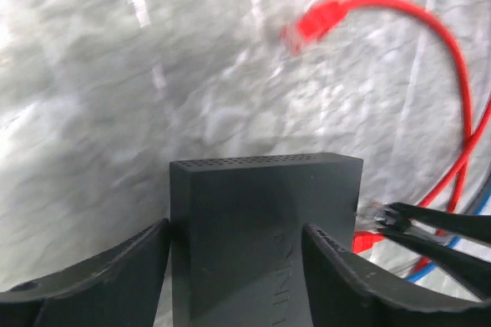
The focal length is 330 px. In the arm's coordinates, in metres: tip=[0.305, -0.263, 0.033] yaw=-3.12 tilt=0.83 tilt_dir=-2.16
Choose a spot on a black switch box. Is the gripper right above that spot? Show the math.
Black switch box: pixel (261, 238)
Going straight down, the gripper lands at: (234, 229)
Error right in the image ~ 0.009 m
Error up in the image ~ -0.003 m
Image right, in the arm's axes = (cos(yaw), sin(yaw)) = (cos(-3.12), sin(-3.12)) = (-1.000, -0.022)
Image up, in the arm's axes = (-sin(yaw), cos(yaw)) = (0.022, -1.000)
Move = error right * image right + error up * image up = 0.009 * (-1.000, -0.022) + (-0.003) * (0.022, -1.000) = (-0.009, 0.003) m
New position = tip + move = (0.305, -0.263) + (-0.009, 0.003) = (0.296, -0.260) m
Length of the move = sqrt((-0.009)**2 + 0.003**2) = 0.009 m
Lined up (within 0.02 m)? 0.009 < 0.02, so yes
